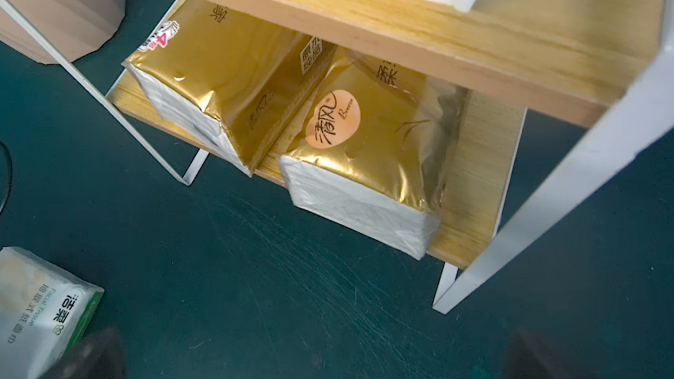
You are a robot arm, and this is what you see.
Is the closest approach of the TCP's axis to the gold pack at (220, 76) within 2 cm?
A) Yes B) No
B
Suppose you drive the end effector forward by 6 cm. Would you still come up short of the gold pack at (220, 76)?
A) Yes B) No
A
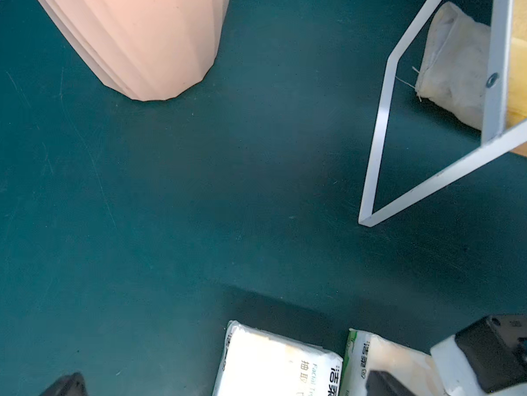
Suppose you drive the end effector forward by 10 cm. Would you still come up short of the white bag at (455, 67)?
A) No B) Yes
B
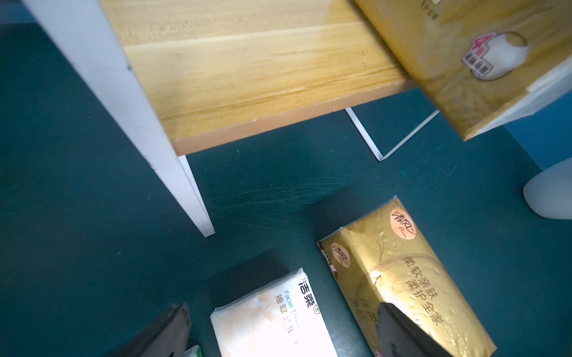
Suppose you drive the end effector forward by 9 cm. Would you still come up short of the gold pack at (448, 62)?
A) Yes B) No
B
